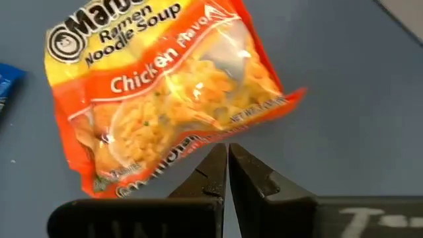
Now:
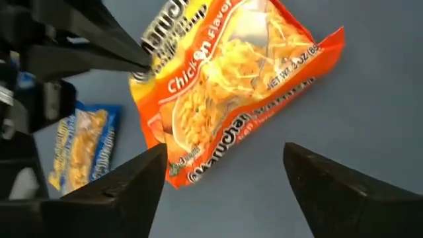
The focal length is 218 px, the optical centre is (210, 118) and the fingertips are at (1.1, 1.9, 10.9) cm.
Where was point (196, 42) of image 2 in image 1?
[160, 44]
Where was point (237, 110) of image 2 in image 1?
[191, 133]
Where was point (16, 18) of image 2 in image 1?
out of view
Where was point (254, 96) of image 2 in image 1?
[215, 126]
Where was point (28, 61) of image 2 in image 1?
out of view
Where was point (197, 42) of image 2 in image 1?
[161, 45]
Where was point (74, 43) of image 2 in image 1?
out of view
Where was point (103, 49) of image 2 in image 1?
out of view
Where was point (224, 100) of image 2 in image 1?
[183, 123]
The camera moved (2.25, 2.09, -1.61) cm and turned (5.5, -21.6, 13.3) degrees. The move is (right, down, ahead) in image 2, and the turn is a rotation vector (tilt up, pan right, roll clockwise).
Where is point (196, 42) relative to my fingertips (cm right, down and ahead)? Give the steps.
Match in image 1: (160, 44)
Lens distortion: small
Corrected for the turn = (160, 44) rotated by (-5.5, 21.6, -13.3) degrees = (230, 72)
Parallax in x = 230 − 196 = 34 px
Pixels from centre = 230 − 210 = 20 px
Depth = (focal length × move right − pixels from centre × move ahead) / parallax = (218 × 2.25 − 20 × (-1.61)) / 34 = (490.5 − (-32.2)) / 34 = 522.7 / 34 = 15.4 cm
Right of the camera = (x − centre x) × depth / focal length = (196 − 210) × 15.4 / 218 = -1.0 cm
Down from the camera = (y − centre y) × depth / focal length = (42 − 118) × 15.4 / 218 = -5.4 cm
Offset = (right, down, depth) − fingertips = (-1.0, -5.4, 15.4) − (1.1, 1.9, 10.9) = (-2.1, -7.3, 4.5) cm
Would closing now pinch that exact spot? no
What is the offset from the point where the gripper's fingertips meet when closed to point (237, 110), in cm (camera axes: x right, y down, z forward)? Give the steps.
Match in image 1: (191, 133)
Lens distortion: small
Corrected for the turn = (191, 133) rotated by (-5.5, 21.6, -13.3) degrees = (282, 150)
Parallax in x = 282 − 237 = 45 px
Pixels from centre = 282 − 210 = 72 px
Depth = (focal length × move right − pixels from centre × move ahead) / parallax = (218 × 2.25 − 72 × (-1.61)) / 45 = (490.5 − (-115.92)) / 45 = 606.42 / 45 = 13.5 cm
Right of the camera = (x − centre x) × depth / focal length = (237 − 210) × 13.5 / 218 = 1.7 cm
Down from the camera = (y − centre y) × depth / focal length = (110 − 118) × 13.5 / 218 = -0.5 cm
Offset = (right, down, depth) − fingertips = (1.7, -0.5, 13.5) − (1.1, 1.9, 10.9) = (0.6, -2.4, 2.6) cm
Would closing now pinch that exact spot? no
